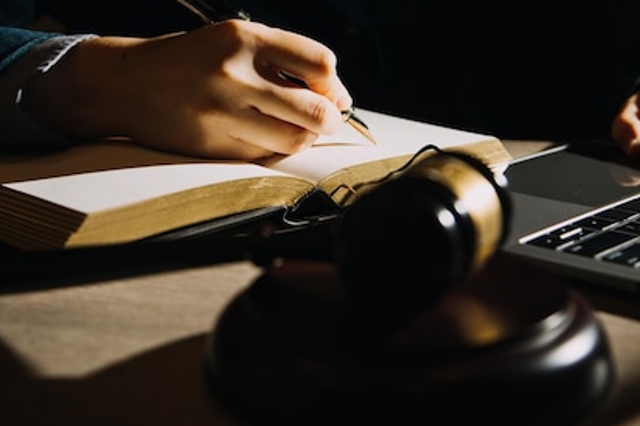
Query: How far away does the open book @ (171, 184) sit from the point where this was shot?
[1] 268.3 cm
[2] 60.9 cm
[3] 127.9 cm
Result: [2]
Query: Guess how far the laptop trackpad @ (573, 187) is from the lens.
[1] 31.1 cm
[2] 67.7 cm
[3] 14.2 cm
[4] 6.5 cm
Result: [2]
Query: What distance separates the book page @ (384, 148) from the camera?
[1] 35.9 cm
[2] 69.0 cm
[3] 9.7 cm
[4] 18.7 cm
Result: [2]
